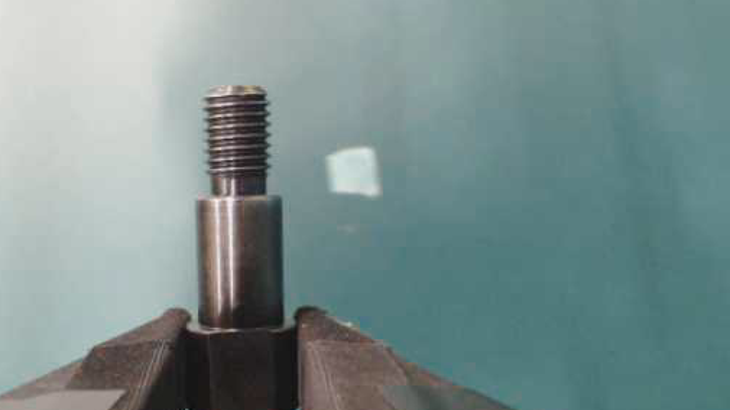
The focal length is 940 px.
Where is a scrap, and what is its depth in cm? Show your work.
Position in the image: (354, 169)
Endpoints: (327, 177), (379, 170)
Size in pixels = sqrt((379 - 327)**2 + (177 - 170)**2) = 52 px
Real size ~ 1.4 cm
Distance = focal length * real size / size in pixels = 940 * 1.4 / 52 = 25.3 cm
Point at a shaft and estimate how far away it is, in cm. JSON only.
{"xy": [239, 257], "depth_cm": 15.4}
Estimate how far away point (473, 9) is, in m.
0.257
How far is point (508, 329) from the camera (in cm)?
23.4
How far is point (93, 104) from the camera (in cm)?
25.8
